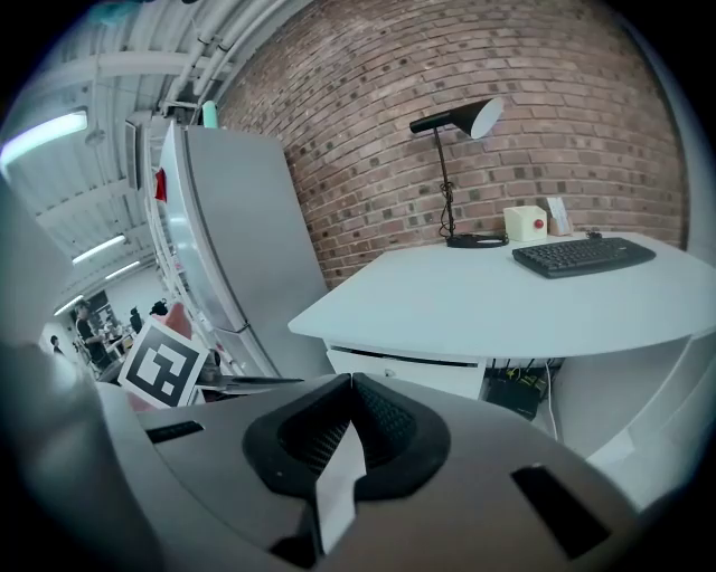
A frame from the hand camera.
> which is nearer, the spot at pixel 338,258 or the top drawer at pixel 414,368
top drawer at pixel 414,368
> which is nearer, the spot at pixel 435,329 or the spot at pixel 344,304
spot at pixel 435,329
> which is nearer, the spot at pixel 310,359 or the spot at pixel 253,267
spot at pixel 253,267
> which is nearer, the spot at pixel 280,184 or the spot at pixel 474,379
spot at pixel 474,379
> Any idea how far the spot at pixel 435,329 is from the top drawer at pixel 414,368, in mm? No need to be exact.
107
